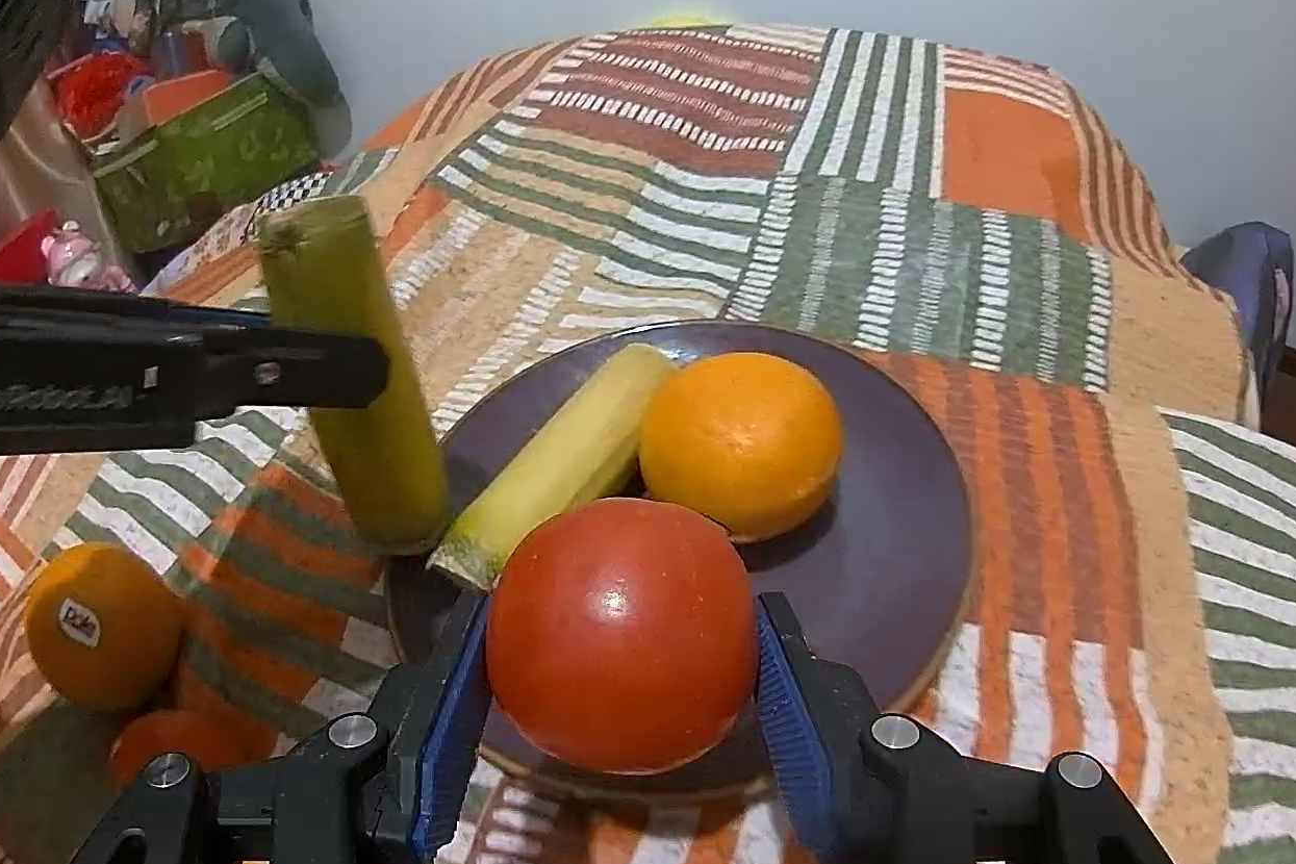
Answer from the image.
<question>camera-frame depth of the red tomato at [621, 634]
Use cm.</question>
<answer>From the lens, the red tomato at [621, 634] is about 9.3 cm away.</answer>
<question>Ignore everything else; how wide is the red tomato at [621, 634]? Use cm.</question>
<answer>The red tomato at [621, 634] has a width of 4.5 cm.</answer>
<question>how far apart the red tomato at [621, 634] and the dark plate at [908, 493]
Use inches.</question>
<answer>distance from the red tomato at [621, 634] to the dark plate at [908, 493] is roughly 5.3 in</answer>
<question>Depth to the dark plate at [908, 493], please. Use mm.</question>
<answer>The range from the camera to the dark plate at [908, 493] is 189 mm.</answer>
